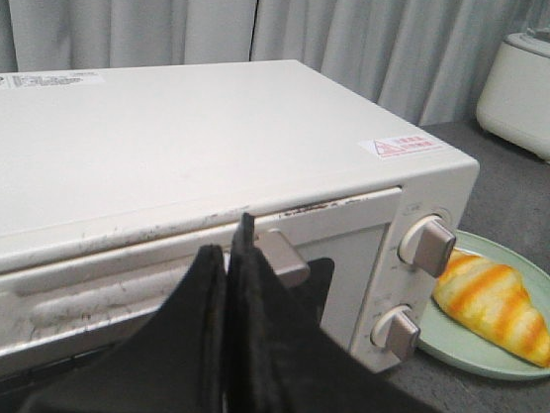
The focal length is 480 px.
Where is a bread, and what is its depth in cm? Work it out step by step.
Pixel: (481, 292)
Opposite edges: (485, 337), (520, 274)
Apparent size = √((520 − 485)² + (337 − 274)²) = 72 px
Real size ≈ 6.8 cm
Distance = focal length × real size ÷ apparent size = 480 × 6.8 ÷ 72 = 45.3 cm
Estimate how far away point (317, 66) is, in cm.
71.3
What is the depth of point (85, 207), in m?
0.211
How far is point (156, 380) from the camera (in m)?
0.061
